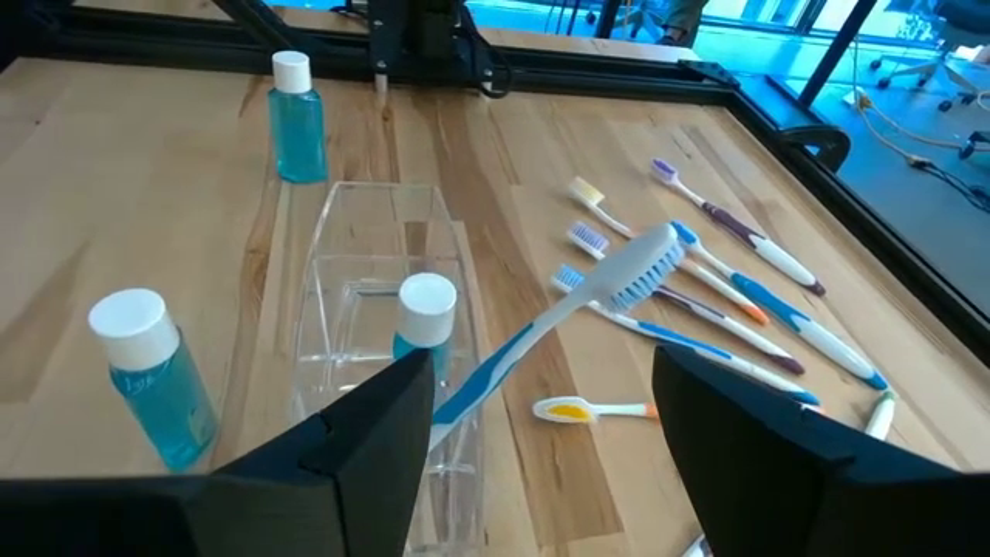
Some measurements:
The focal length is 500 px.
> Would you be wrong to say the white cap at 132,325 is in neither the centre nor the right of the picture?
no
> Taking rightward in the camera view as positive, is the sideways position of the white cap at 132,325 minus that of the gripper negative or positive?
negative
> To push the small blue white-capped bottle at 157,379 off the farther of the photo's left and right edges, which side of it do I poke, right or left?
left
